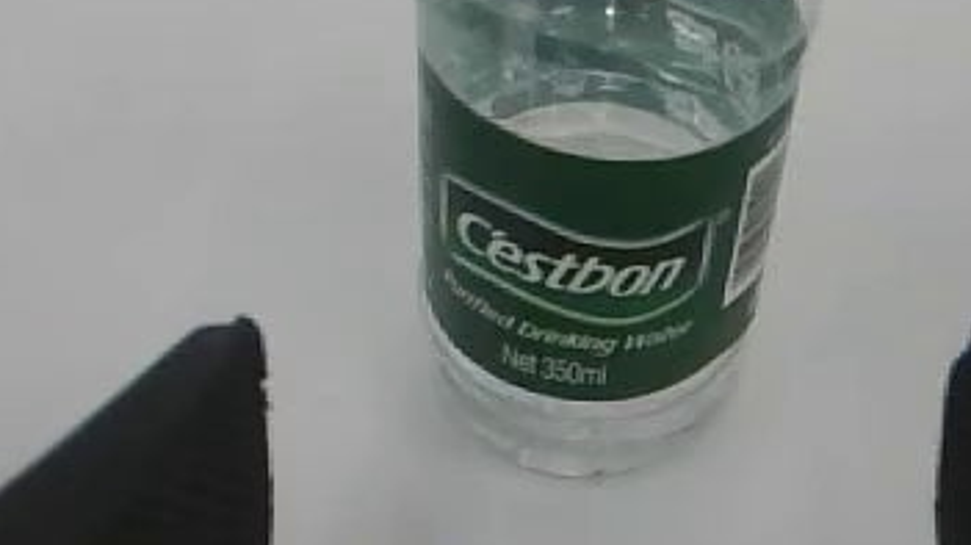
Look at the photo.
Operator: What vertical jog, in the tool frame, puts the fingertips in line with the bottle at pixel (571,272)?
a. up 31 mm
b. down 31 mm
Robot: b. down 31 mm
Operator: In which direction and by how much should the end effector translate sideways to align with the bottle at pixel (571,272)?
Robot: left 3 mm
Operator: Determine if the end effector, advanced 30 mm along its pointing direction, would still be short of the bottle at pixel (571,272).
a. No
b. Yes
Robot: b. Yes
